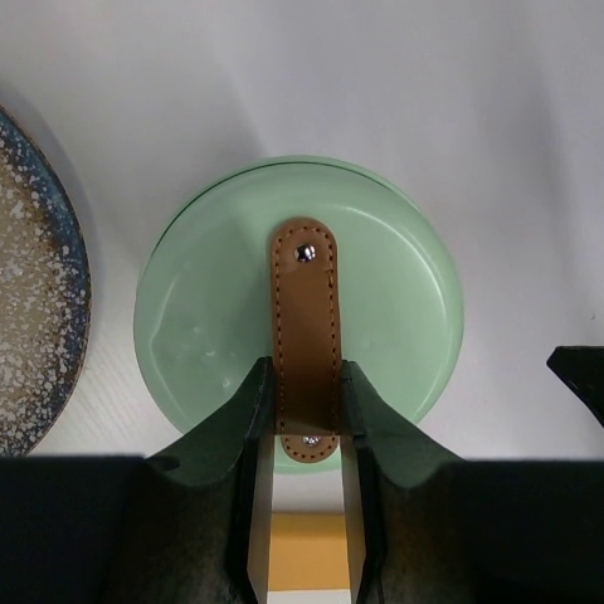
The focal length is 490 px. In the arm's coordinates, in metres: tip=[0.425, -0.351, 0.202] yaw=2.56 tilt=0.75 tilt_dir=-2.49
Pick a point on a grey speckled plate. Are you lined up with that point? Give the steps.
Grey speckled plate: pixel (3, 279)
Spot straight below the gripper: (312, 370)
Offset right in the picture ≈ -0.132 m
Offset up in the picture ≈ 0.009 m
Picture right, in the arm's axes = (cos(yaw), sin(yaw)) = (cos(2.56), sin(2.56)) = (-0.836, 0.549)
Picture up, in the arm's axes = (-sin(yaw), cos(yaw)) = (-0.549, -0.836)
Move = offset right × picture right + offset up × picture up = -0.132 × (-0.836, 0.549) + 0.009 × (-0.549, -0.836) = (0.105, -0.080) m
New position = tip + move = (0.425, -0.351) + (0.105, -0.080) = (0.530, -0.431) m
Length of the move = √(0.105² + (-0.080)²) = 0.132 m
Lined up (within 0.02 m)? 0.132 ≥ 0.02, so no
